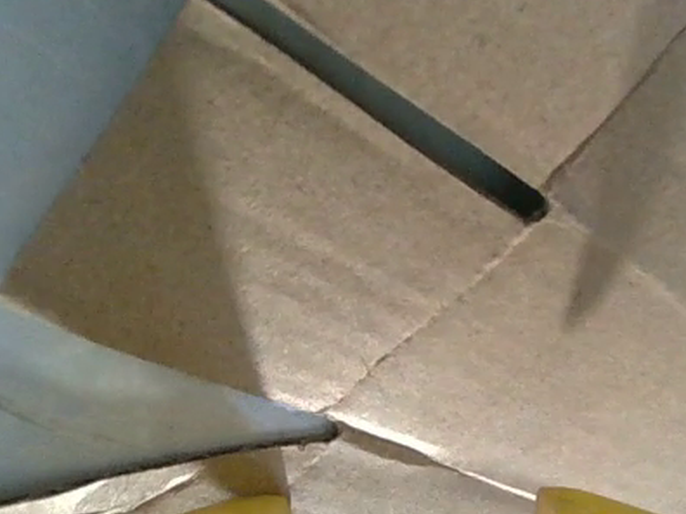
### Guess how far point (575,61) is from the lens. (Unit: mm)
It's roughly 62 mm from the lens.

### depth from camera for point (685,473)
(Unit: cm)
Roughly 10.9 cm from the viewpoint.

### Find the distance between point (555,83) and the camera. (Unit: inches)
2.5 in or so.

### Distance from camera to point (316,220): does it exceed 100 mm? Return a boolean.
false

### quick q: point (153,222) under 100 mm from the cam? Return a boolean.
true

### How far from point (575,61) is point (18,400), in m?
My estimate is 0.064 m.

